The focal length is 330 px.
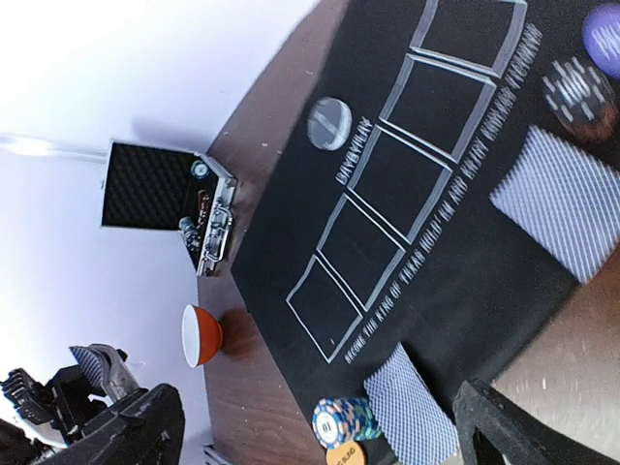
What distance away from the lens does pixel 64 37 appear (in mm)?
398

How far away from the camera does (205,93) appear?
0.62 meters

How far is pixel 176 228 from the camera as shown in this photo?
0.77 metres

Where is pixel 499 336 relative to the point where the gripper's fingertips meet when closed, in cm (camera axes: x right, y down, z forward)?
(12.1, 1.6, 9.5)

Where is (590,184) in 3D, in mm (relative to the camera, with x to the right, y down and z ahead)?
(159, -26, 142)

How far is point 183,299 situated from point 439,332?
2.196ft

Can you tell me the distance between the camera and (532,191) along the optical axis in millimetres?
176

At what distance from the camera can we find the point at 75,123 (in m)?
0.60

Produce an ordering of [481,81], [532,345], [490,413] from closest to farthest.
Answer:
[490,413] < [532,345] < [481,81]

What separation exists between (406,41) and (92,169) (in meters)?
0.79

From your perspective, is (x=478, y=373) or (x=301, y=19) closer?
(x=478, y=373)

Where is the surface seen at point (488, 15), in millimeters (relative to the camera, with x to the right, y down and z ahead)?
(144, -178, 205)

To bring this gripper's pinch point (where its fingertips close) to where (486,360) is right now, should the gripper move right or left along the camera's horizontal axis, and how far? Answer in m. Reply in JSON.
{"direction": "right", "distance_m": 0.115}

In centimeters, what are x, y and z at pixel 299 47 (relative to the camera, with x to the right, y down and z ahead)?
(-2.3, -28.5, 46.2)

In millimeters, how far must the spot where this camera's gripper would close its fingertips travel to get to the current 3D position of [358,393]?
217

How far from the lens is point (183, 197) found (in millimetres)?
742

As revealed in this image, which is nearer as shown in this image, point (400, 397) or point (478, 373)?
point (478, 373)

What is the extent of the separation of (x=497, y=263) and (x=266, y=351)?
1.093 ft

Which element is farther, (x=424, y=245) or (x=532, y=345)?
(x=424, y=245)

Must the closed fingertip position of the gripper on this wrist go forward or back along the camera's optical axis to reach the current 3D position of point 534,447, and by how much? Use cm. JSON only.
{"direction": "back", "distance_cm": 4.1}

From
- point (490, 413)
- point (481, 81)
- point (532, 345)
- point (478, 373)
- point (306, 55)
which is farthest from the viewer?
point (306, 55)

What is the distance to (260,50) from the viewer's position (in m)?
0.53

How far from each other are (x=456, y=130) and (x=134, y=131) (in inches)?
28.15

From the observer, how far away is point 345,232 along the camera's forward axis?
0.33m

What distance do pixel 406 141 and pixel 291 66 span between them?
29.4 centimetres

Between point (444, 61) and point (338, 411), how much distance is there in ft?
1.00

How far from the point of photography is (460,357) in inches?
8.16
